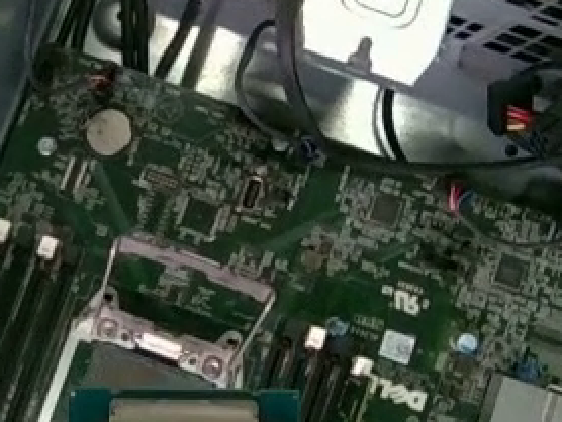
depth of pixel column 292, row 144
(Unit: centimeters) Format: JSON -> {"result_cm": 35.0}
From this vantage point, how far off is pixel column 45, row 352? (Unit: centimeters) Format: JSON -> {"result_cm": 32.8}
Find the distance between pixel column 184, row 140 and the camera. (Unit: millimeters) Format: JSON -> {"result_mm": 344}
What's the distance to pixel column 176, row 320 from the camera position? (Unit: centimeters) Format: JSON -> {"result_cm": 33.9}
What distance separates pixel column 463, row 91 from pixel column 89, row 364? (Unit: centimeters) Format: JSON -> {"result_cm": 20.6}
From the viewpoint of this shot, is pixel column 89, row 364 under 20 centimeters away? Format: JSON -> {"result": false}
